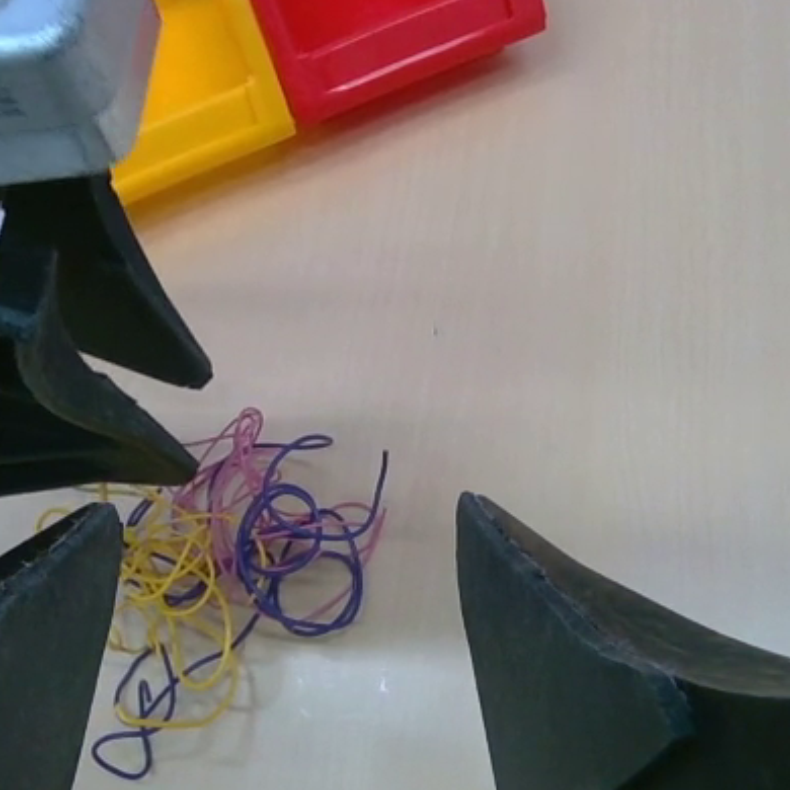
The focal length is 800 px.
**Question:** Can you confirm the jaws are lined up with the yellow bin seen at (217,108) to within 2 inches? (Y/N)
**Answer:** N

**Question:** How far forward of the tool tip is the yellow bin seen at (217,108), along the tool axis in inches?
**Answer:** About 10.1 inches

